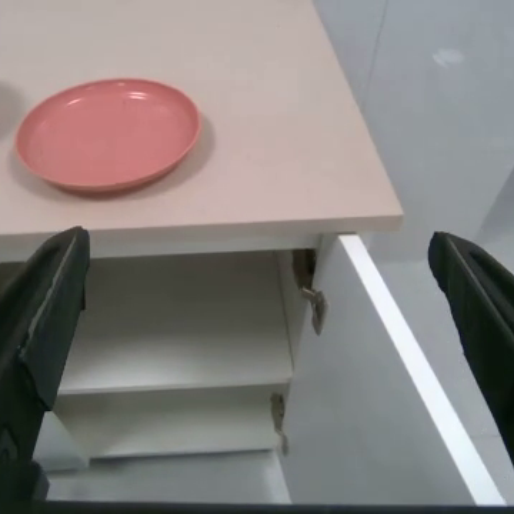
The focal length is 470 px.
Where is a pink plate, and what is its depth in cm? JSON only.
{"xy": [107, 134], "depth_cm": 45.5}
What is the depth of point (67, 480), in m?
0.974
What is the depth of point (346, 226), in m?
0.413
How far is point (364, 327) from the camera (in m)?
0.401
